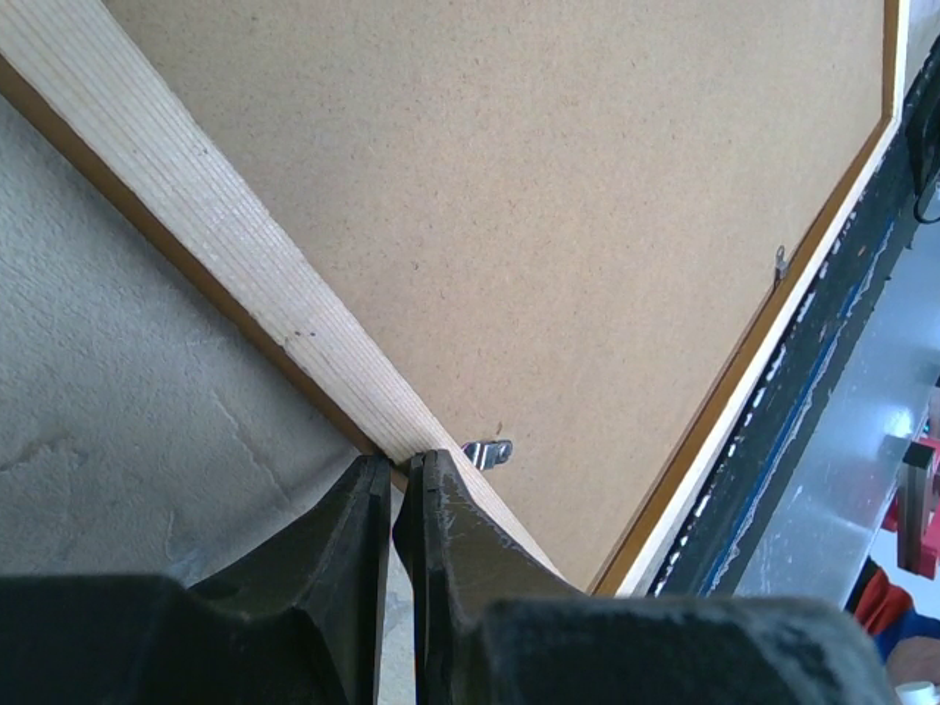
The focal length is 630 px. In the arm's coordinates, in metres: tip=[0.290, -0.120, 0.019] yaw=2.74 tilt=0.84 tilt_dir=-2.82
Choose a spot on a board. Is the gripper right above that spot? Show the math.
Board: pixel (538, 176)
Spot straight below the gripper: (368, 444)
Offset right in the image ~ 0.052 m
Offset up in the image ~ 0.064 m
Image right, in the arm's axes = (cos(yaw), sin(yaw)) = (cos(2.74), sin(2.74)) = (-0.920, 0.391)
Image up, in the arm's axes = (-sin(yaw), cos(yaw)) = (-0.391, -0.920)
Move = offset right * image right + offset up * image up = 0.052 * (-0.920, 0.391) + 0.064 * (-0.391, -0.920) = (-0.073, -0.039) m
New position = tip + move = (0.290, -0.120) + (-0.073, -0.039) = (0.217, -0.159) m
Length of the move = sqrt((-0.073)**2 + (-0.039)**2) = 0.083 m
Lined up (within 0.02 m)? 0.083 >= 0.02, so no
